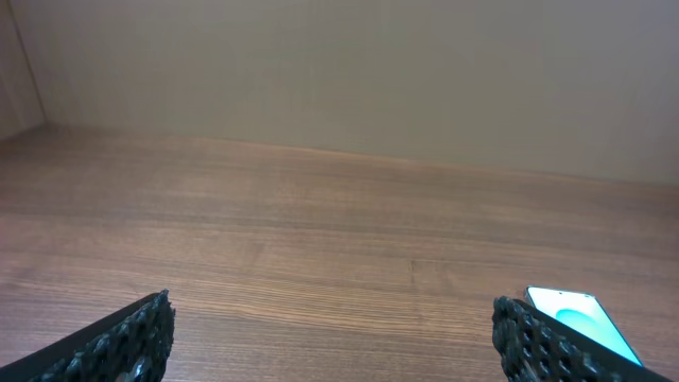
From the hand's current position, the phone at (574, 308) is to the right.
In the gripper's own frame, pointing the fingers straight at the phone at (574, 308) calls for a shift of 227 mm to the right and 173 mm down.
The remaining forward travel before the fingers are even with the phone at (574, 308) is 176 mm.
